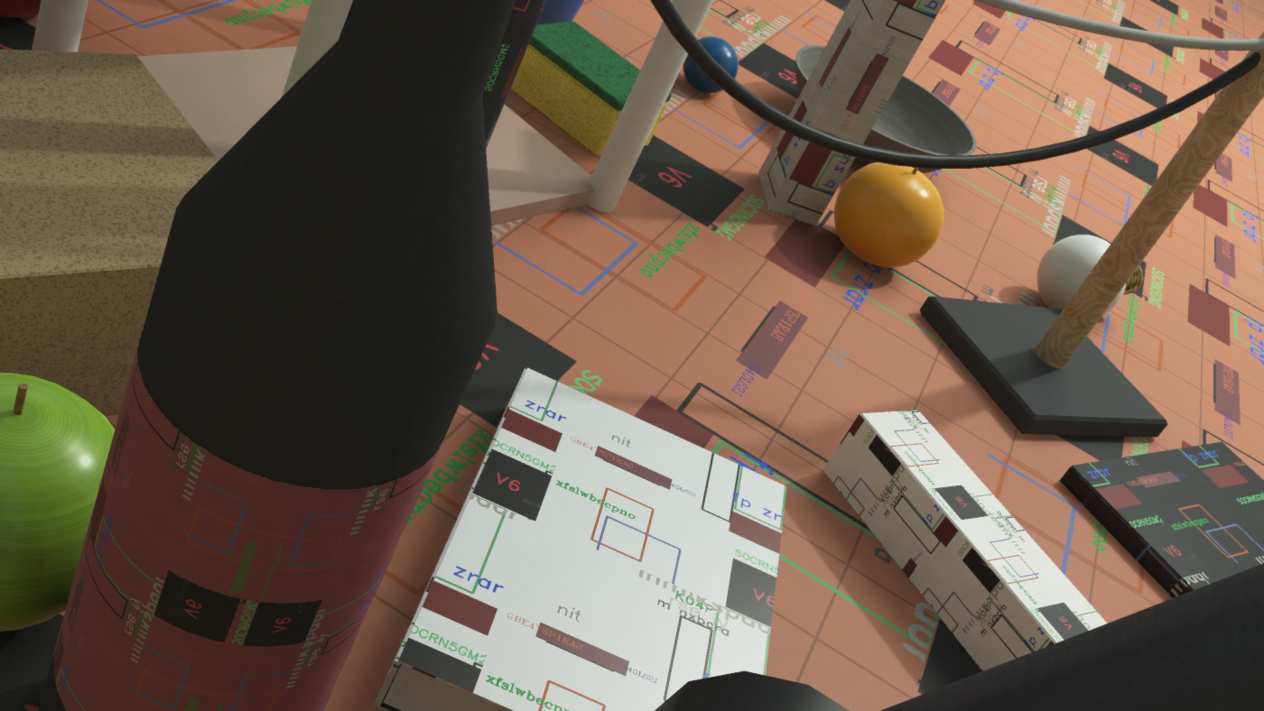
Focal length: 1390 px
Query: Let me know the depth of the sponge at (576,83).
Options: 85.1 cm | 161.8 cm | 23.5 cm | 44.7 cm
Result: 85.1 cm
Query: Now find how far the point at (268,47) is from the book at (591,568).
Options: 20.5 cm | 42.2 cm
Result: 42.2 cm
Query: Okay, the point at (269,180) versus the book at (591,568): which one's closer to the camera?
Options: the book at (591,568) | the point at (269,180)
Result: the point at (269,180)
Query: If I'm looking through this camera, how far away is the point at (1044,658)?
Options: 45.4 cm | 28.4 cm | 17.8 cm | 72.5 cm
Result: 28.4 cm
